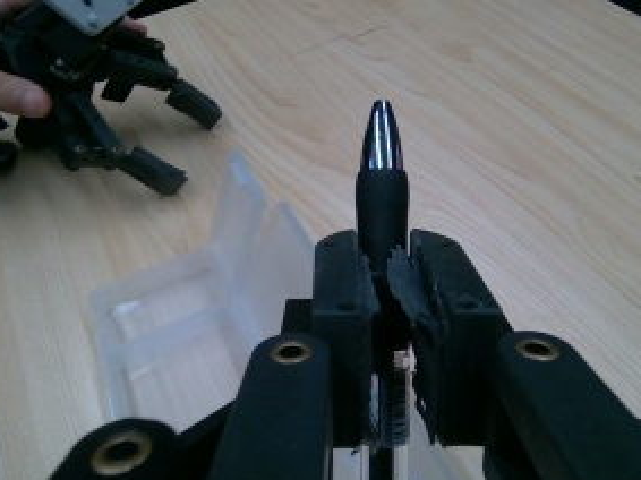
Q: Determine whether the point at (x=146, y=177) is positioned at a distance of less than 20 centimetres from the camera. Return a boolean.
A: False
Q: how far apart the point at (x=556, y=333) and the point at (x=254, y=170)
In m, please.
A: 0.22 metres.
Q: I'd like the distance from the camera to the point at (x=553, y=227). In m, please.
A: 0.31 metres.
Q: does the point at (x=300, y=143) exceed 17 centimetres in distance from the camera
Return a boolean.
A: True
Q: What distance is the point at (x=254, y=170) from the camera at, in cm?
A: 36 centimetres.
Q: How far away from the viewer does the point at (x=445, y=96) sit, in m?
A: 0.40 metres.
